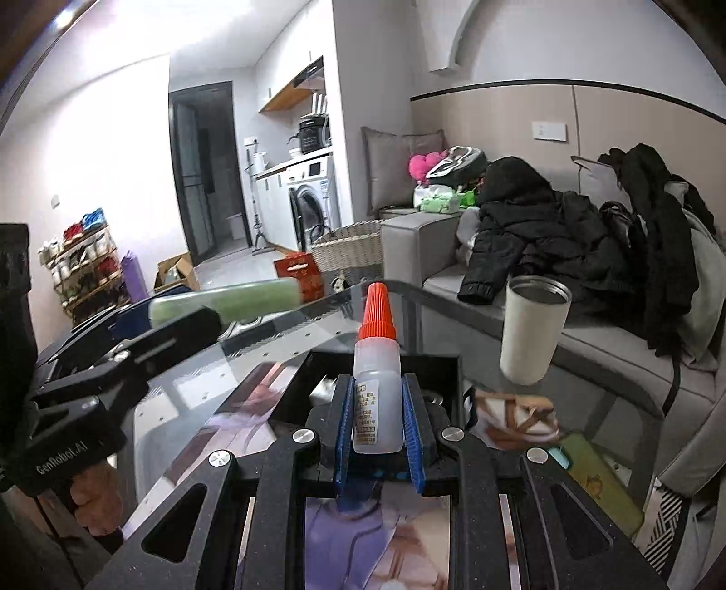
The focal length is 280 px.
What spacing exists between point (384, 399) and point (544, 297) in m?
0.303

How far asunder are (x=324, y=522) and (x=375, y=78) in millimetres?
1840

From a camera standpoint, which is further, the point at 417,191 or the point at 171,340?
the point at 417,191

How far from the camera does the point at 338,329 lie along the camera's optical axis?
20.54 inches

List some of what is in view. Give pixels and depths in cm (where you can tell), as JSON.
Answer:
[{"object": "cream tumbler", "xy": [536, 331], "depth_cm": 28.1}, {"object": "wooden coaster", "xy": [512, 417], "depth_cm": 28.4}, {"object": "green case", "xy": [595, 486]}, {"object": "glass table", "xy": [226, 363]}, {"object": "white glue bottle", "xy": [376, 403], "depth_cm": 10.4}]

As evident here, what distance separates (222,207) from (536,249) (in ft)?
11.568

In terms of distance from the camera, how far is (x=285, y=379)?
0.384m

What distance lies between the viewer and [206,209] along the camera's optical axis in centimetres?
281.1

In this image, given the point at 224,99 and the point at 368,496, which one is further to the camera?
the point at 224,99

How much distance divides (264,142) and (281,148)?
0.220 meters

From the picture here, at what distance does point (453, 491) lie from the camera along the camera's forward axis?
66 millimetres

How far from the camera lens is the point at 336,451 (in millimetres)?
74

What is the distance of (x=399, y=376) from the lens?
0.114 meters

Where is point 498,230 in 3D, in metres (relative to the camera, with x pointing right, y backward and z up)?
(0.416, -0.850, 0.284)

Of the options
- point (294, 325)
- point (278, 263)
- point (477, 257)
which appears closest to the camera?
point (294, 325)

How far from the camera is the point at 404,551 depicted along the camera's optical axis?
0.169m

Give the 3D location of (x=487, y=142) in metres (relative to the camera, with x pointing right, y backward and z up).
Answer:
(0.580, -1.163, 0.898)

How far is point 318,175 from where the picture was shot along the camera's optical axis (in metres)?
1.468
